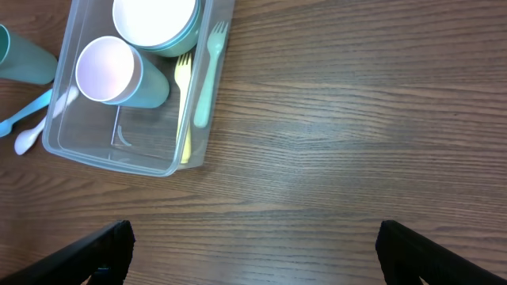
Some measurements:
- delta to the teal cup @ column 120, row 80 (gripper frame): Left by 148 millimeters; up by 14 millimeters; forward by 217 millimeters
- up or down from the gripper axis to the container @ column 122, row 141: Down
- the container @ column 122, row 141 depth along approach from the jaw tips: 288 millimeters
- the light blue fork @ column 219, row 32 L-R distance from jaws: Left by 42 millimeters
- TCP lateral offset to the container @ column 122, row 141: Left by 202 millimeters
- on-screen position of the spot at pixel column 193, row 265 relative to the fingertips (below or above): Below
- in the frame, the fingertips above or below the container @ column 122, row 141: Below
